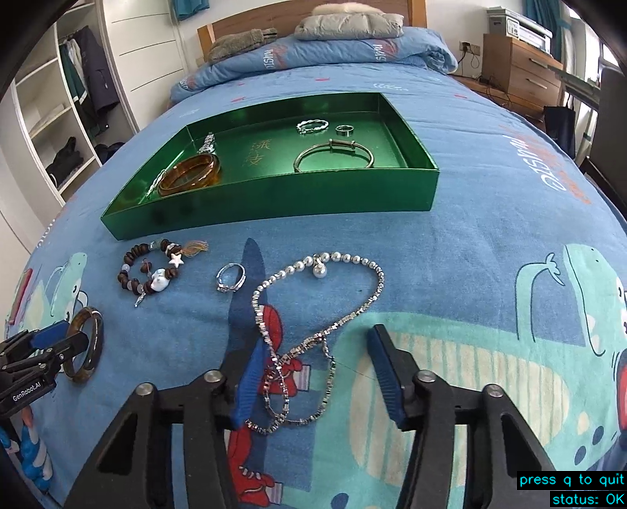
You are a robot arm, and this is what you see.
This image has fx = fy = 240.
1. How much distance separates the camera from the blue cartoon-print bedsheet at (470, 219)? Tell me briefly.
Close to 14.7 cm.
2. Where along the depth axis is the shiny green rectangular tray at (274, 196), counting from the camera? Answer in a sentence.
It's about 15.3 cm away.
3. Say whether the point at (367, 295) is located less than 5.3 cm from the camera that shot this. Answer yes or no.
No.
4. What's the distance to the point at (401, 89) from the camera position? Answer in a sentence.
That's 43.1 cm.
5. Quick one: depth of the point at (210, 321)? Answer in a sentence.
I'd estimate 12.6 cm.
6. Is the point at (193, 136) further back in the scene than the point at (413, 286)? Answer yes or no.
Yes.
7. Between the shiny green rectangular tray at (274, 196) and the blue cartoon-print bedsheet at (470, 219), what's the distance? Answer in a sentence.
The distance is about 13.9 cm.
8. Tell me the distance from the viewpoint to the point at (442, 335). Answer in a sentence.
Its depth is about 10.6 cm.
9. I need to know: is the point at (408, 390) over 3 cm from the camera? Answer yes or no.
Yes.
